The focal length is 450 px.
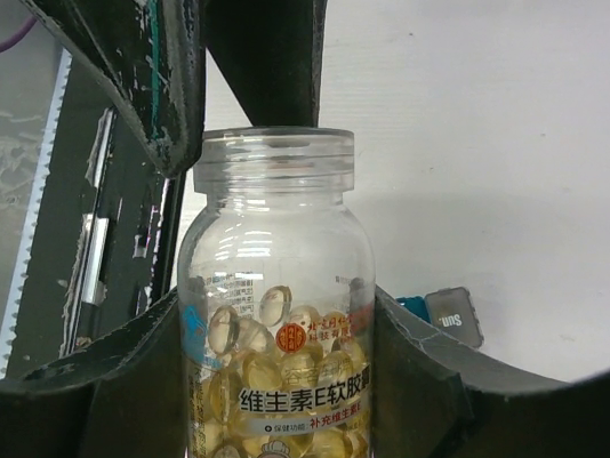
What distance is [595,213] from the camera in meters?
0.305

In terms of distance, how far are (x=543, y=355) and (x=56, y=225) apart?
0.375 m

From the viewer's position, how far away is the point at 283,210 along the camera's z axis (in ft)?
0.312

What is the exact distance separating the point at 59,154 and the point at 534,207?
0.379m

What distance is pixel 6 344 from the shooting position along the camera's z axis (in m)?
0.339

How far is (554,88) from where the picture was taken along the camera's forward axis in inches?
13.05

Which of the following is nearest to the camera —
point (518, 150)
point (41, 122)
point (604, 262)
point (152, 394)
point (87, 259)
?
point (152, 394)

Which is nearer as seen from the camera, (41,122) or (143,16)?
(143,16)

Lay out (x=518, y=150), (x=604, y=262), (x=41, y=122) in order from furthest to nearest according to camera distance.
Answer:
1. (x=41, y=122)
2. (x=518, y=150)
3. (x=604, y=262)

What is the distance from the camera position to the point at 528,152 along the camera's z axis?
322 mm

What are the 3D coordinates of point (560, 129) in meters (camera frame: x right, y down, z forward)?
(0.181, -0.070, 0.323)

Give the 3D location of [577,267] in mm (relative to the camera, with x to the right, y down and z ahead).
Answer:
(178, 26, 298)

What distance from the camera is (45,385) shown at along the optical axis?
2.45 inches

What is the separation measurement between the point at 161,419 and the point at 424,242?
25.2cm

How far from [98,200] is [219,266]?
12.07 inches

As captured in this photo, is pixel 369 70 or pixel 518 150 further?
pixel 369 70

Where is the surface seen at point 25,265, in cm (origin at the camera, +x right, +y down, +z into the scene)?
(-23.1, 3.0, 35.5)

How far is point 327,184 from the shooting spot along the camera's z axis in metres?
0.098

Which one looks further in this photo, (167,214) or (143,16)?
(167,214)

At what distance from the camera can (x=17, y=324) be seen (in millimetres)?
342

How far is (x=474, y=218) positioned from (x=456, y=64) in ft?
0.405

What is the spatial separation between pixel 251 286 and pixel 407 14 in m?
0.343

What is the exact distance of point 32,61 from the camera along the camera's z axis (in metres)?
0.411
